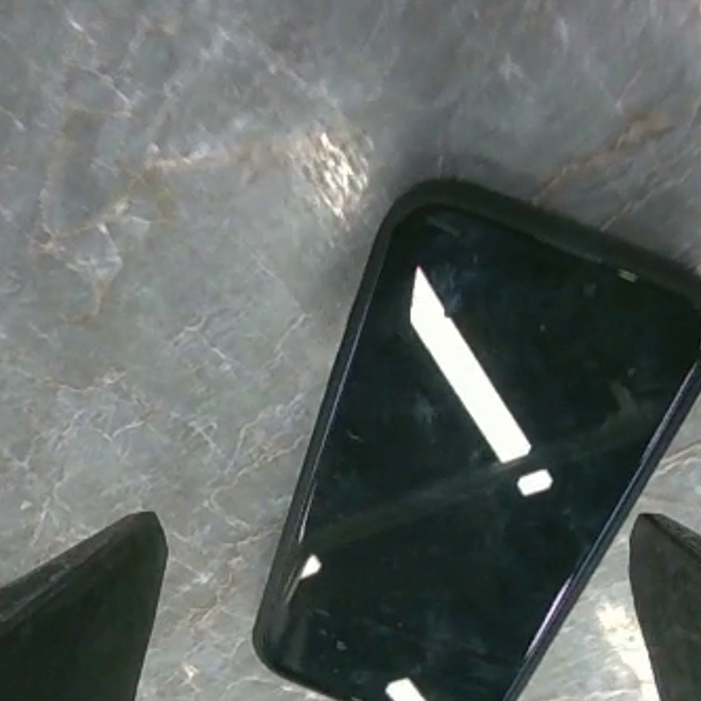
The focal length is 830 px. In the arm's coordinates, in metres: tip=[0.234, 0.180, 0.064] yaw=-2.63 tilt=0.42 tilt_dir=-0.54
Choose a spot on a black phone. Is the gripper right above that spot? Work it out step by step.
Black phone: pixel (525, 358)
Where the gripper would land: (441, 408)
Gap right in the picture: about 0.018 m
Gap up in the picture: about 0.014 m
Picture right, in the arm's axes = (cos(yaw), sin(yaw)) = (cos(-2.63), sin(-2.63)) = (-0.872, -0.490)
Picture up, in the arm's axes = (-sin(yaw), cos(yaw)) = (0.490, -0.872)
Move = gap right * picture right + gap up * picture up = 0.018 * (-0.872, -0.490) + 0.014 * (0.490, -0.872) = (-0.009, -0.021) m
New position = tip + move = (0.234, 0.180) + (-0.009, -0.021) = (0.225, 0.159) m
Length of the move = sqrt((-0.009)^2 + (-0.021)^2) = 0.023 m
Lined up (within 0.02 m)? 0.023 >= 0.02, so no
